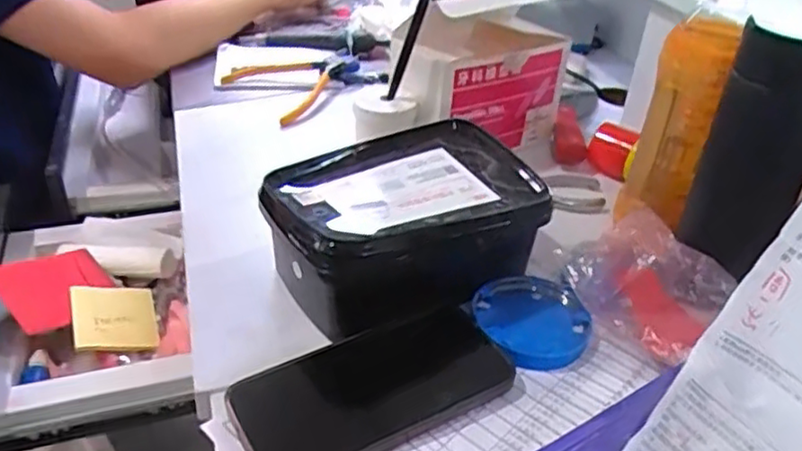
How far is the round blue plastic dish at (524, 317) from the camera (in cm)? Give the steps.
Edge pixels: (473, 318), (591, 318)
True span ≈ 7.8 cm
Span in pixels = 591 - 473 = 118 px
Focal length ≈ 680 px
Distance from the camera = focal length * true span / span in pixels = 680 * 7.8 / 118 = 44.9 cm
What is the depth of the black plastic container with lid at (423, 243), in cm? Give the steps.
Edge pixels: (275, 267), (546, 184)
True span ≈ 20.1 cm
Span in pixels = sqrt((546 - 275)^2 + (267 - 184)^2) = 283 px
Distance from the camera = focal length * true span / span in pixels = 680 * 20.1 / 283 = 48.3 cm
